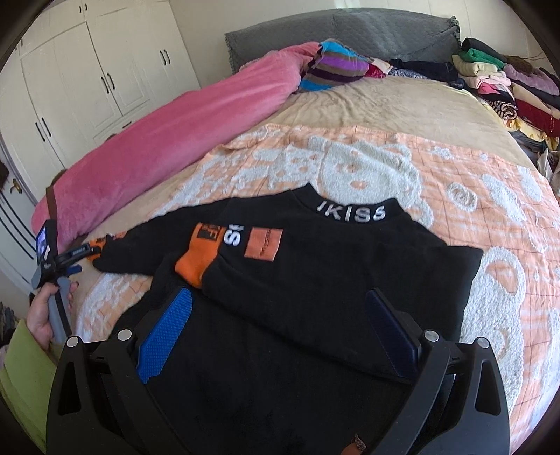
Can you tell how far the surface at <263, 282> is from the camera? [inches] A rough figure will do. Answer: 9
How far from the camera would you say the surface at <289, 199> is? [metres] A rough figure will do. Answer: 0.31
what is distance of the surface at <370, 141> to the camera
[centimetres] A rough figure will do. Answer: 42
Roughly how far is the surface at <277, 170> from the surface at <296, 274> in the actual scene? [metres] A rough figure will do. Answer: 0.24
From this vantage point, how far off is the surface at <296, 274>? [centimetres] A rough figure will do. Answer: 23
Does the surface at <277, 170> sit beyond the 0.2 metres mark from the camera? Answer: Yes
